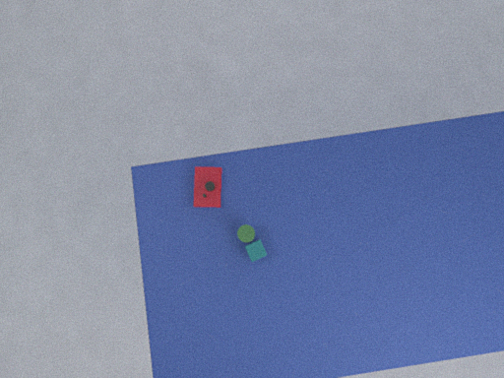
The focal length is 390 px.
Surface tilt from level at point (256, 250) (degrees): 0 deg
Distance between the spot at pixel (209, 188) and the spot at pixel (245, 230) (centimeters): 13 cm
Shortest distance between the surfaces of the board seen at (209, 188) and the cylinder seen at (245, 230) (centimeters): 7 cm
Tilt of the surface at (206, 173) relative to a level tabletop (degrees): 0 deg
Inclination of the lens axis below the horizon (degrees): 81 deg
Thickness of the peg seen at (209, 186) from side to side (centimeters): 2 cm
